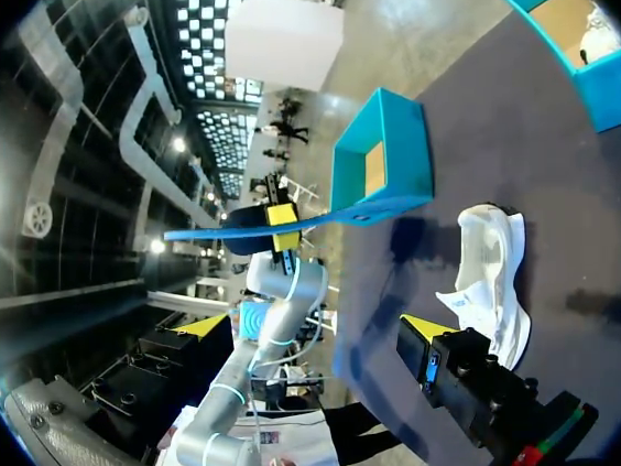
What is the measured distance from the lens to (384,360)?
58.1 centimetres

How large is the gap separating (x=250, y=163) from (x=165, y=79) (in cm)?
398.9

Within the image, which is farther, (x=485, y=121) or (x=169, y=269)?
(x=169, y=269)

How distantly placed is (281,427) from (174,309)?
653.8cm

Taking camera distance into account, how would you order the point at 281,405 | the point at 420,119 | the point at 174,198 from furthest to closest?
the point at 174,198 → the point at 281,405 → the point at 420,119

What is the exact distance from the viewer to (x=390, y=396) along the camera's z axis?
0.51m

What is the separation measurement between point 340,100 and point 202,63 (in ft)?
14.25

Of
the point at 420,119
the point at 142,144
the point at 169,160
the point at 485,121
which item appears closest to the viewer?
the point at 485,121

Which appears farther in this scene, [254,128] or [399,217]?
[254,128]

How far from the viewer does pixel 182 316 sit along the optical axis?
20.509 ft

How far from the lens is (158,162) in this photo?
545.3 cm

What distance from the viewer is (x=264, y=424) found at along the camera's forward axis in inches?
27.50

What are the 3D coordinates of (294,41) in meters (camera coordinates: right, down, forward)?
(-0.401, -4.423, 3.995)

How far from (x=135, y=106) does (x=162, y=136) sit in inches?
61.91

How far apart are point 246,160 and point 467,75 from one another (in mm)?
7973

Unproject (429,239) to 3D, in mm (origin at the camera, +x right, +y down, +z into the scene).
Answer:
(280, 15, 493)

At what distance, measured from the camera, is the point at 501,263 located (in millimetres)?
218

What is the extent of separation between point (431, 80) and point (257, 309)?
3.38 m

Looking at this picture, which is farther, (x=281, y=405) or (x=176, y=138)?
(x=176, y=138)

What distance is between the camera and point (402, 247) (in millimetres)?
599

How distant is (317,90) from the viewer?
5.60 metres

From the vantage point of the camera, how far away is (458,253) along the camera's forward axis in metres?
0.40

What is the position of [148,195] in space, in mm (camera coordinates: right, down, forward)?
(-4591, -1060, 5328)
